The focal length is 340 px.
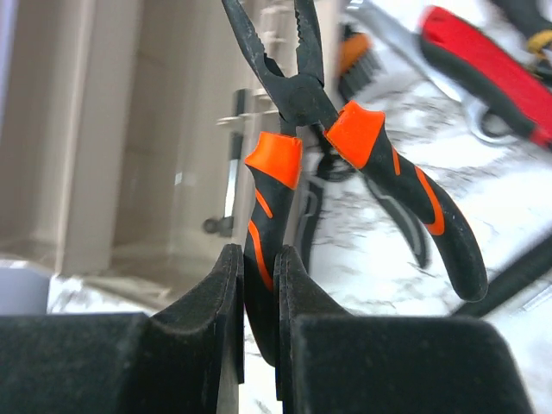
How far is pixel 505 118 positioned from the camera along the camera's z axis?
9.14 inches

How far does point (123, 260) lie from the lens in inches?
15.04

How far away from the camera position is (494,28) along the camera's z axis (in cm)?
26.2

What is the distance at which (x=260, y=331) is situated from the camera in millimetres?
124

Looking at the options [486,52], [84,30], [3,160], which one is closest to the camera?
[486,52]

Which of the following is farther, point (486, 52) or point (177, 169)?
point (177, 169)

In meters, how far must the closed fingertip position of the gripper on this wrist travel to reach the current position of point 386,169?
0.063

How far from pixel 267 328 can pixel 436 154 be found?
0.223 m

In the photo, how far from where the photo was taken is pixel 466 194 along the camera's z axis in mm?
263

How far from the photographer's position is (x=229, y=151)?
0.396m

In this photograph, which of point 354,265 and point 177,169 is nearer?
point 354,265

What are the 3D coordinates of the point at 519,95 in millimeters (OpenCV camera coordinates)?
(165, -78, 229)

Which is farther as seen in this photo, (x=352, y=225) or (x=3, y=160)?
(x=3, y=160)

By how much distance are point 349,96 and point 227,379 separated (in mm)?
296

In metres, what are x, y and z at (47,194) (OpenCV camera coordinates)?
(-0.261, -0.016, 0.378)

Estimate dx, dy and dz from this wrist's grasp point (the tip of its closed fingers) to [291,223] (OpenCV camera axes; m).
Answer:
(0.018, -0.005, 0.176)

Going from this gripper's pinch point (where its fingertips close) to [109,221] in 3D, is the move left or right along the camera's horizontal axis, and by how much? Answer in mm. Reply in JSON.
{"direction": "left", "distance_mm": 146}

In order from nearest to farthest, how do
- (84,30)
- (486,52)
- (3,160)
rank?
(486,52) → (84,30) → (3,160)

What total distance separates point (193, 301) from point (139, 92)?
371 mm

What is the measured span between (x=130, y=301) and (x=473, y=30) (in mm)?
359

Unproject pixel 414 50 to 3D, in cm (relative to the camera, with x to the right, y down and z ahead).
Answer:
(11.7, -13.6, 28.7)

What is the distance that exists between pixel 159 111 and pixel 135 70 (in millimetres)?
52

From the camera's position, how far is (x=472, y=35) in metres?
0.252

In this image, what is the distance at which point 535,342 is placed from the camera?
23.2cm

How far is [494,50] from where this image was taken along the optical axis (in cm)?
24.4

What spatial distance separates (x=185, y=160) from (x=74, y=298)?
13.39 inches

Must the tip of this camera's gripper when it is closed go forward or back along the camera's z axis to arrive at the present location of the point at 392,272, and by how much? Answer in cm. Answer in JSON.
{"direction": "forward", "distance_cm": 14.0}
